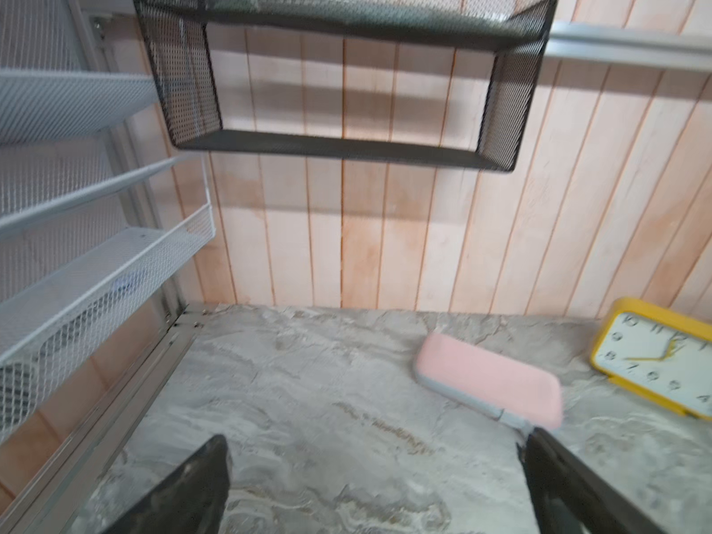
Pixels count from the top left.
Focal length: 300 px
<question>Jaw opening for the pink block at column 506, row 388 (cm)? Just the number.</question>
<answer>6.9</answer>
